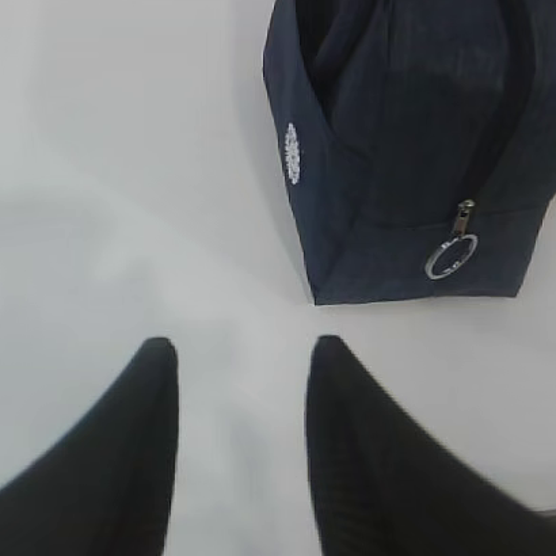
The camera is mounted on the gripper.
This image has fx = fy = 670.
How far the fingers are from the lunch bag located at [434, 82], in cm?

approx. 18.6cm

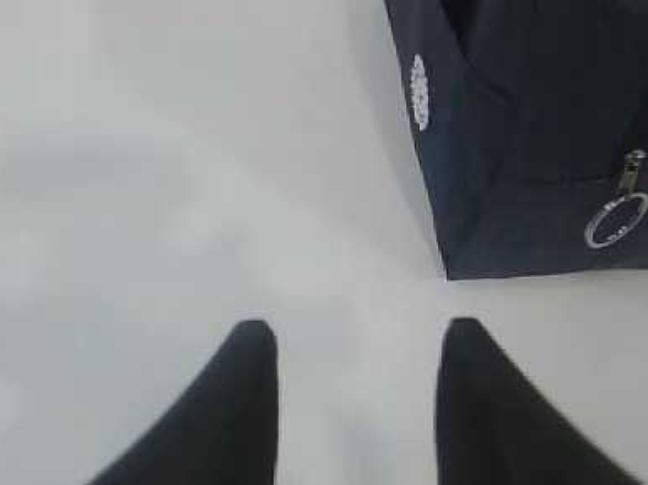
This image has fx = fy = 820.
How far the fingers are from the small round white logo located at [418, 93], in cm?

approx. 26.7cm

